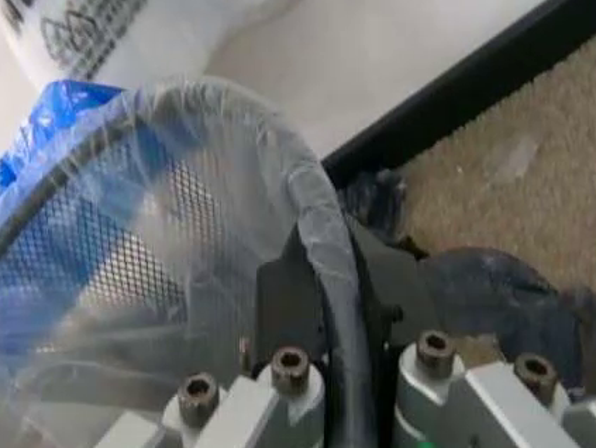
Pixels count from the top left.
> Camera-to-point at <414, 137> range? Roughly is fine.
449 mm.
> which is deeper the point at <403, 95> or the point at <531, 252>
The point at <403, 95>.
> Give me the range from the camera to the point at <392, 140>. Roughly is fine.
449 mm.
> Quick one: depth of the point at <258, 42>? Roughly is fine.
380 mm.
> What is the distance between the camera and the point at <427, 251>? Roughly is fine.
406 mm.
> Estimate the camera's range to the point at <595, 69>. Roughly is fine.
399 mm.
